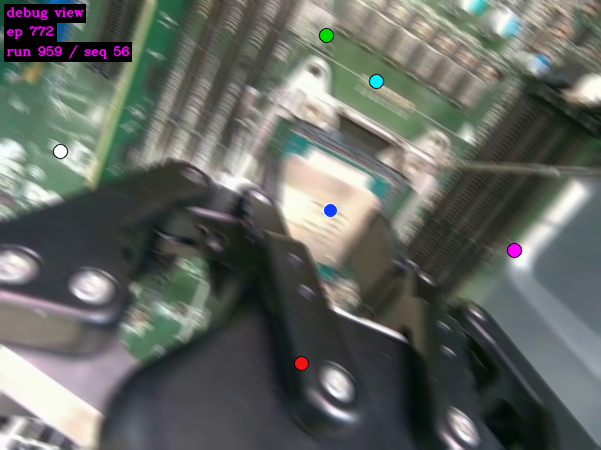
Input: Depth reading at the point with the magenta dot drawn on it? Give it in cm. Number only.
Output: 17.4
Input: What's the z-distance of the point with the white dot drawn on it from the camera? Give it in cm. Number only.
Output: 14.9
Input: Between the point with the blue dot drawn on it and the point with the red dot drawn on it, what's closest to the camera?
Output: point with the red dot drawn on it
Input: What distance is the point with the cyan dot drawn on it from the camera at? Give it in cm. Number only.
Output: 14.0
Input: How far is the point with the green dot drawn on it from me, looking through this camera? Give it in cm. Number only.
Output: 13.3
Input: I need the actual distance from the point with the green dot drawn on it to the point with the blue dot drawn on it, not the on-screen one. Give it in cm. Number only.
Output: 6.5
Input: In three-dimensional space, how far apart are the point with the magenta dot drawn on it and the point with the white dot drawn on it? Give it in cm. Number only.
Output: 20.4
